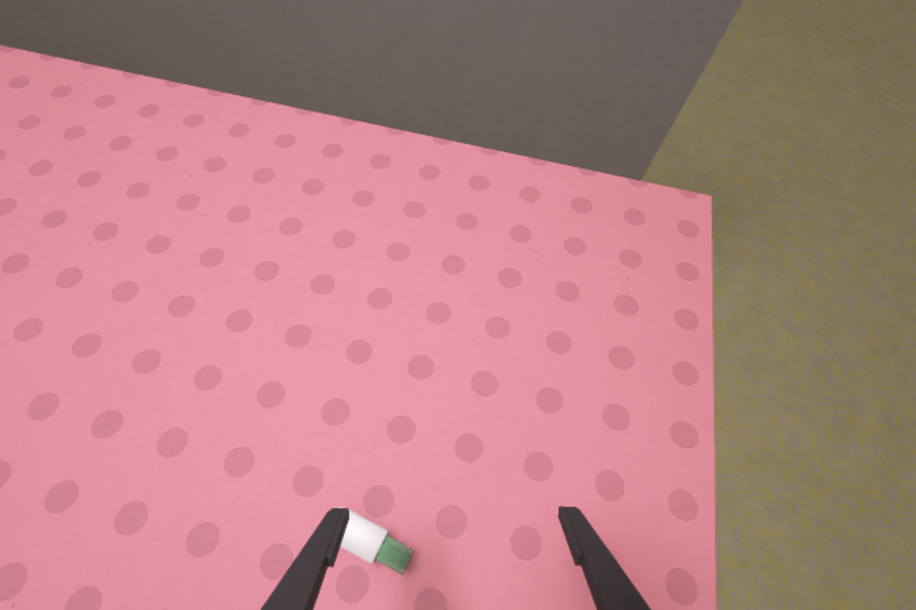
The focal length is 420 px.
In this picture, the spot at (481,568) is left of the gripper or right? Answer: Compared with the jaws, the spot at (481,568) is off to the right.
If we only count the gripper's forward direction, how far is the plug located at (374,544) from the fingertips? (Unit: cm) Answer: Along the gripper's pointing direction, the plug located at (374,544) lies ahead of the fingertips by 5.0 centimeters.
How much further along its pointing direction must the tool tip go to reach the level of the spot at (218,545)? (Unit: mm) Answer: Along the tool axis, the spot at (218,545) sits beyond the tool tip by 56 millimeters.
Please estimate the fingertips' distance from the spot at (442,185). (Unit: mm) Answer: From the fingertips, the distance to the spot at (442,185) comes to 252 millimeters.
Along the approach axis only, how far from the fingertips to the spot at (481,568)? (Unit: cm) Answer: The axial distance from the jaws to the spot at (481,568) is 5.2 centimeters.
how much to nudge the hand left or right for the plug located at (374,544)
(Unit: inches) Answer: The lateral shift required before the jaws line up with the plug located at (374,544) is 1.5 inches to the left.
